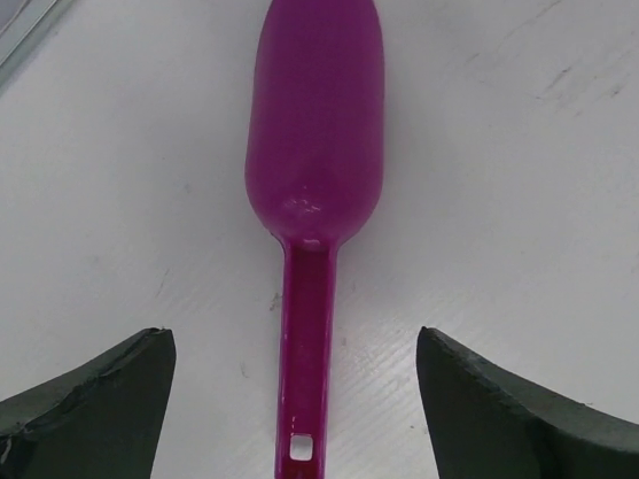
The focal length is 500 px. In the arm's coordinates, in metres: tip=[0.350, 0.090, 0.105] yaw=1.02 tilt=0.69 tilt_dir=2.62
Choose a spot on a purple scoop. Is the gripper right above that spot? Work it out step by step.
Purple scoop: pixel (313, 172)
Going straight down, the gripper lands at: (298, 296)
Error right in the image ~ 0.006 m
Error up in the image ~ 0.051 m
Image right, in the arm's axes = (cos(yaw), sin(yaw)) = (cos(1.02), sin(1.02)) = (0.523, 0.852)
Image up, in the arm's axes = (-sin(yaw), cos(yaw)) = (-0.852, 0.523)
Move = error right * image right + error up * image up = 0.006 * (0.523, 0.852) + 0.051 * (-0.852, 0.523) = (-0.040, 0.032) m
New position = tip + move = (0.350, 0.090) + (-0.040, 0.032) = (0.310, 0.122) m
Distance to move = sqrt((-0.040)**2 + 0.032**2) = 0.051 m
Lined up (within 0.02 m)? 0.051 >= 0.02, so no
